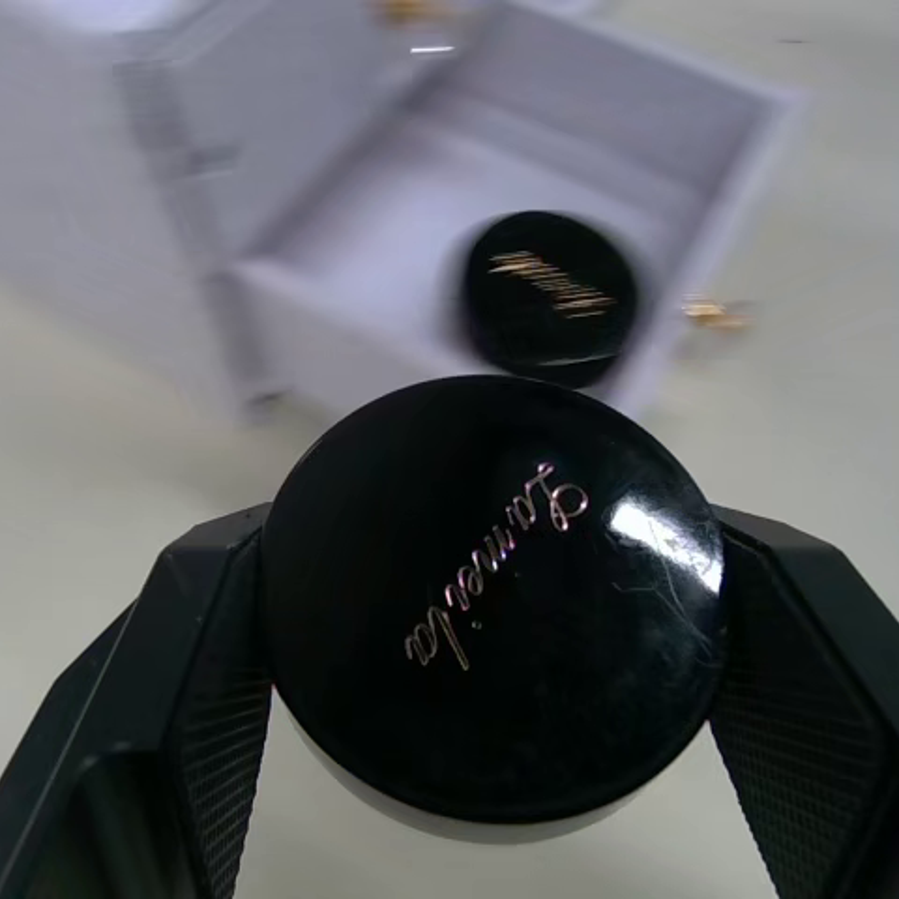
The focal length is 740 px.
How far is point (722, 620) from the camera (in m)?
0.073
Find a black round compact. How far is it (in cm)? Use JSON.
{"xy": [493, 562], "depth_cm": 7.5}
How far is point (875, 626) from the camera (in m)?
0.065
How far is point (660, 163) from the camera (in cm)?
24.1
